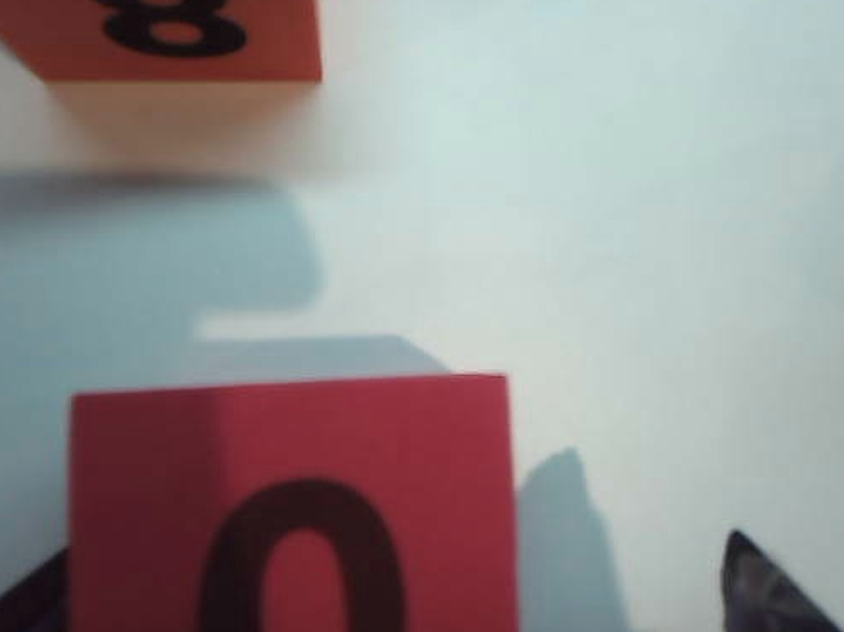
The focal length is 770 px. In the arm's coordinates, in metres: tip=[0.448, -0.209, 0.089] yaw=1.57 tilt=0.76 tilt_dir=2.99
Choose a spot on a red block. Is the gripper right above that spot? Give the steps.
Red block: at (277, 517)
Spot straight below the gripper: (417, 557)
Error right in the picture ≈ -0.016 m
Error up in the picture ≈ 0.006 m
Picture right, in the arm's axes = (cos(yaw), sin(yaw)) = (cos(1.57), sin(1.57)) = (0.001, 1.000)
Picture up, in the arm's axes = (-sin(yaw), cos(yaw)) = (-1.000, 0.001)
Move = error right × picture right + error up × picture up = -0.016 × (0.001, 1.000) + 0.006 × (-1.000, 0.001) = (-0.006, -0.016) m
Target = tip + move = (0.448, -0.209) + (-0.006, -0.016) = (0.442, -0.225) m
Length of the move = √((-0.006)² + (-0.016)²) = 0.017 m
Lined up (within 0.02 m)? 0.017 < 0.02, so yes
